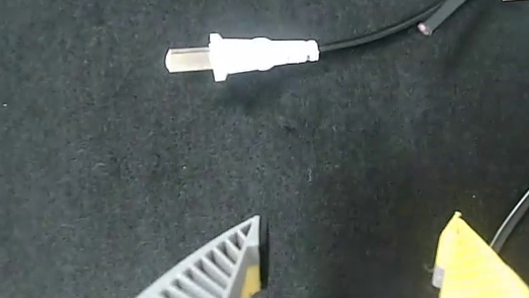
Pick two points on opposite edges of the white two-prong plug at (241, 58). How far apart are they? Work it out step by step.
Real span ≈ 4.9 cm
Endpoints: (167, 54), (302, 63)
Apparent span = √((302 − 167)² + (63 − 54)²) = 135 px
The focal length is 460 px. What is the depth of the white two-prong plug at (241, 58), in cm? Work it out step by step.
Depth = focal length × real span ÷ apparent span = 460 × 4.9 ÷ 135 = 16.7 cm
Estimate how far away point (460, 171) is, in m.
0.165
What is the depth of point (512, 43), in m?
0.169
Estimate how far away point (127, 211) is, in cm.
17.0
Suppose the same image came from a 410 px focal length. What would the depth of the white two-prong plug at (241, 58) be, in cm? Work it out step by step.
Depth = focal length × real span ÷ apparent span = 410 × 4.9 ÷ 135 = 14.9 cm
